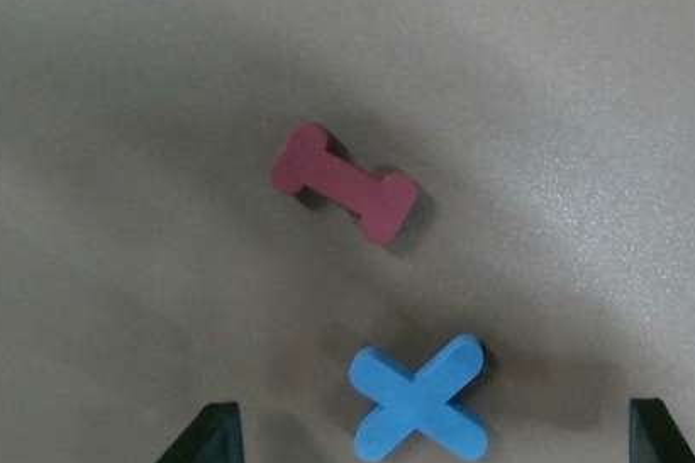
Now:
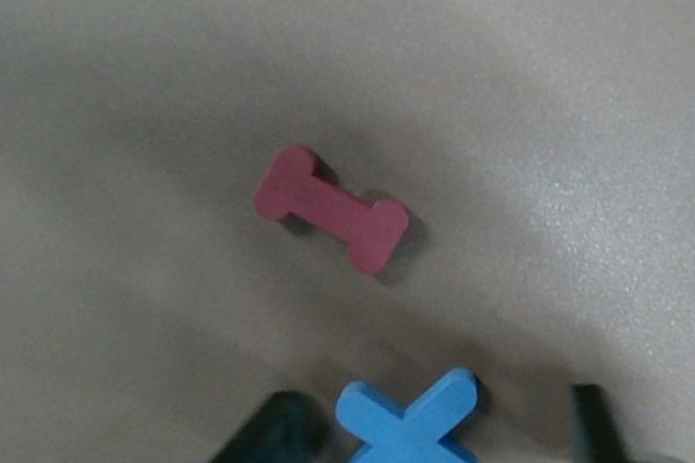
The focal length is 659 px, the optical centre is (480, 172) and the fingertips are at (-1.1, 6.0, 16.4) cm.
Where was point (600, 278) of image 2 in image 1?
[599, 248]
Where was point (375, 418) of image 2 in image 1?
[387, 380]
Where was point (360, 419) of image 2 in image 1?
[372, 382]
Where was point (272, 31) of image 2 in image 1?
[286, 13]
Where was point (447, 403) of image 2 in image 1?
[454, 367]
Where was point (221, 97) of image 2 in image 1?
[237, 78]
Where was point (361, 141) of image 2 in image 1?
[371, 120]
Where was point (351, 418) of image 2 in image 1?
[364, 381]
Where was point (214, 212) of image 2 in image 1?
[229, 188]
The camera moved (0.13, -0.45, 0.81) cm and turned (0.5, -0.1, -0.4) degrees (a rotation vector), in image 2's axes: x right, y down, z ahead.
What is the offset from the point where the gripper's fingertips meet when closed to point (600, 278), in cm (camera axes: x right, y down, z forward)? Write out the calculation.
In image 1: (599, 248)
Lens distortion: small
Without the rotation = (599, 248) rotated by (-0.5, 0.1, 0.4) degrees = (600, 255)
Shift in y = 255 - 278 = -23 px
Pixels from centre = 255 - 172 = 83 px
Depth = (focal length * move down - pixels from centre * move ahead) / shift = (659 * (-0.45) - 83 * 0.81) / (-23) = (-296.55 - 67.23) / (-23) = -363.78 / (-23) = 15.8 cm
Right of the camera = (x - centre x) * depth / focal length = (600 - 480) * 15.8 / 659 = 2.9 cm
Down from the camera = (y - centre y) * depth / focal length = (278 - 172) * 15.8 / 659 = 2.5 cm
From the fingertips = (right, down, depth) - fingertips = (2.9, 2.5, 15.8) - (-1.1, 6.0, 16.4) = (4.0, -3.5, -0.6) cm
Between the fingers? no
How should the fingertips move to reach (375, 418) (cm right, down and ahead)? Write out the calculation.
In image 1: (387, 380)
Lens distortion: small
Without the rotation = (387, 380) rotated by (-0.5, 0.1, 0.4) degrees = (386, 386)
Shift in y = 386 - 418 = -32 px
Pixels from centre = 386 - 172 = 214 px
Depth = (focal length * move down - pixels from centre * move ahead) / shift = (659 * (-0.45) - 214 * 0.81) / (-32) = (-296.55 - 173.34) / (-32) = -469.89 / (-32) = 14.7 cm
Right of the camera = (x - centre x) * depth / focal length = (375 - 480) * 14.7 / 659 = -2.3 cm
Down from the camera = (y - centre y) * depth / focal length = (418 - 172) * 14.7 / 659 = 5.5 cm
From the fingertips = (right, down, depth) - fingertips = (-2.3, 5.5, 14.7) - (-1.1, 6.0, 16.4) = (-1.2, -0.5, -1.7) cm
Between the fingers? yes
